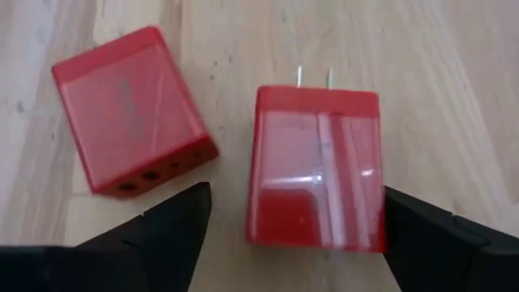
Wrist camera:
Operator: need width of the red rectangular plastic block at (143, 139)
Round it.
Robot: Looks like 4 centimeters.
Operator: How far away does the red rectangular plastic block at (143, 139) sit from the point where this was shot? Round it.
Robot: Maybe 9 centimeters.
